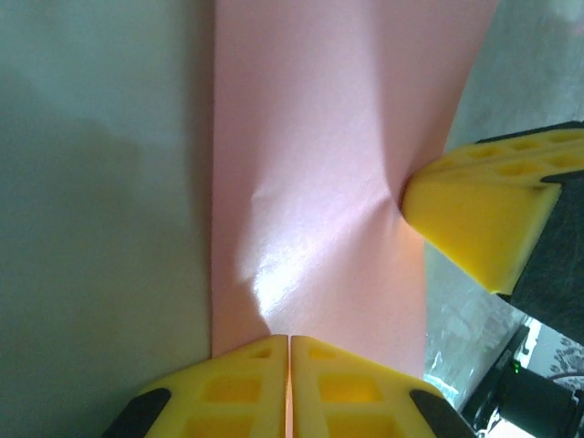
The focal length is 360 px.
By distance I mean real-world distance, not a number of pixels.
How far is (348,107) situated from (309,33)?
0.069 ft

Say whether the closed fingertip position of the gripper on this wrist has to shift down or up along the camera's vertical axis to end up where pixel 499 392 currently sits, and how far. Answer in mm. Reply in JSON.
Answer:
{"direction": "down", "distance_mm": 150}

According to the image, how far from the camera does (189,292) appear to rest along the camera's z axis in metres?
0.069

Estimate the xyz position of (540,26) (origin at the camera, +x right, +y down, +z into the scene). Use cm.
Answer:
(12.1, -9.3, 16.9)

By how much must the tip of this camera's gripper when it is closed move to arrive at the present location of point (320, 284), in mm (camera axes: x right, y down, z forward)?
(9, -17, 7)

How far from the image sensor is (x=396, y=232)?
124mm

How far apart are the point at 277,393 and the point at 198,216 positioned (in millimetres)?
35

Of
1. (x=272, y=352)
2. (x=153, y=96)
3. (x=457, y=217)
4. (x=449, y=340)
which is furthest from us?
(x=449, y=340)

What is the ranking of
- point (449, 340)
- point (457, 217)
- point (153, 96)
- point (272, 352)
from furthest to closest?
1. point (449, 340)
2. point (457, 217)
3. point (272, 352)
4. point (153, 96)

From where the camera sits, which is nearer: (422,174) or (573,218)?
(573,218)

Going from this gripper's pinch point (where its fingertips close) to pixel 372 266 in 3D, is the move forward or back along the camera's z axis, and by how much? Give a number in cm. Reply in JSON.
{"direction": "forward", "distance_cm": 2.6}

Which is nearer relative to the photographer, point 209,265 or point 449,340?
point 209,265

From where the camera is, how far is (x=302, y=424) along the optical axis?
5.5 cm

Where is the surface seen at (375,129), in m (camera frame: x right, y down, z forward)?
(0.024, -0.025, 0.098)

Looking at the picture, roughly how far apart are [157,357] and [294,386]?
0.087 ft

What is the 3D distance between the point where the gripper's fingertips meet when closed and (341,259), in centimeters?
3.0

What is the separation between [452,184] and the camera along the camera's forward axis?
105mm

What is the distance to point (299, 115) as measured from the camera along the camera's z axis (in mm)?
76

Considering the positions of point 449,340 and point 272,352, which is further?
point 449,340

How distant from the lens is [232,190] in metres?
0.069

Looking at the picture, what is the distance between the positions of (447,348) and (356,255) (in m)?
0.153

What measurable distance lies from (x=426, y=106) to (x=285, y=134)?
6.2 centimetres

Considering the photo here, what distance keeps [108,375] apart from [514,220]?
10.0 centimetres

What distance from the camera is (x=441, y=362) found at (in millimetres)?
221

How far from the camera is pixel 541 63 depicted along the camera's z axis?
187mm

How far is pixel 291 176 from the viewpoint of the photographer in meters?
0.080

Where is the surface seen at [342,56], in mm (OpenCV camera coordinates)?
(13, -37, 80)
